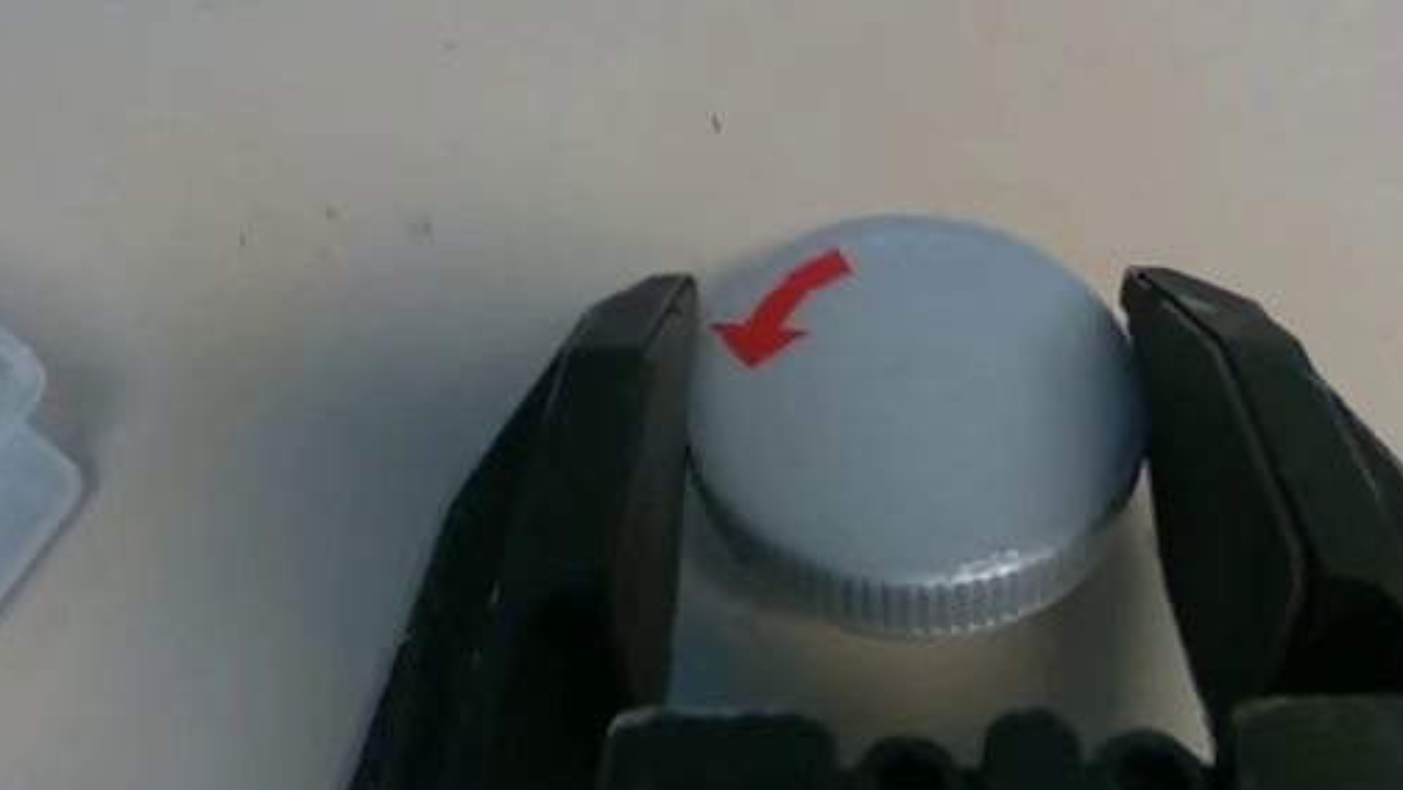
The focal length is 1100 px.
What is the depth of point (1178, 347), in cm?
10.6
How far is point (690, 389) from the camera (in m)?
0.113
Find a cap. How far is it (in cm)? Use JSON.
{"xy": [916, 400], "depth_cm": 11.1}
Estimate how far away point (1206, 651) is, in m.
0.095
